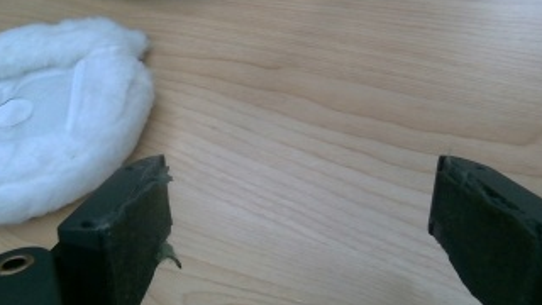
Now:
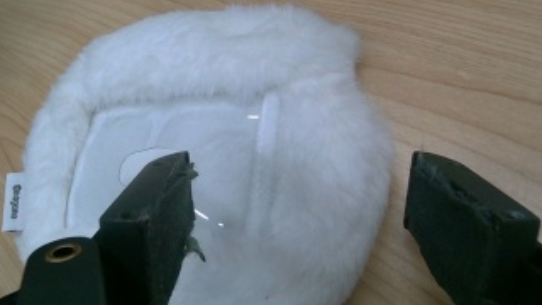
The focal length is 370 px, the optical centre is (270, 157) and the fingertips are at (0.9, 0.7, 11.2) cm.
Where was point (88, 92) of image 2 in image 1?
out of view
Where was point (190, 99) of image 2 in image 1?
[34, 71]
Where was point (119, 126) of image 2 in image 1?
out of view
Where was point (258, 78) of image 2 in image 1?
[72, 51]
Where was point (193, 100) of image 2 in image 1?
[36, 72]
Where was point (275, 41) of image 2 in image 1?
[82, 31]
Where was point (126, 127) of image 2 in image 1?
out of view
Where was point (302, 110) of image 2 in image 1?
[95, 64]
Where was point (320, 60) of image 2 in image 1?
[107, 39]
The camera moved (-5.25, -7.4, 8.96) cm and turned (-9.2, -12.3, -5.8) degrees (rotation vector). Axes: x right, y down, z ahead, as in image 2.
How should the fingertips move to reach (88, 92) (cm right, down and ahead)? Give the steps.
In image 1: out of view, so can't triangulate
Depth by eye: about 14.7 cm
Right of the camera = (x - centre x) * depth / focal length = (88 - 270) * 14.7 / 370 = -7.2 cm
Down from the camera = (y - centre y) * depth / focal length = (92 - 157) * 14.7 / 370 = -2.6 cm
Offset = (right, down, depth) - fingertips = (-7.2, -2.6, 14.7) - (0.9, 0.7, 11.2) = (-8.1, -3.3, 3.5) cm
Would closing now pinch that exact spot? no
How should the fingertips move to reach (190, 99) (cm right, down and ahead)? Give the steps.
In image 1: (34, 71)
Lens distortion: small
With the camera's turn undone = (34, 71) rotated by (9.2, 12.3, 5.8) degrees = (136, -1)
Disparity in y = -1 - 99 = -100 px
Pixels from centre = -1 - 157 = -158 px
Depth = (focal length * move down - pixels from centre * move ahead) / disparity = (370 * (-7.4) - (-158) * 8.96) / (-100) = (-2738 - (-1415.68)) / (-100) = -1322.32 / (-100) = 13.2 cm
Right of the camera = (x - centre x) * depth / focal length = (190 - 270) * 13.2 / 370 = -2.9 cm
Down from the camera = (y - centre y) * depth / focal length = (99 - 157) * 13.2 / 370 = -2.1 cm
Offset = (right, down, depth) - fingertips = (-2.9, -2.1, 13.2) - (0.9, 0.7, 11.2) = (-3.8, -2.8, 2.0) cm
Would closing now pinch that exact spot? no
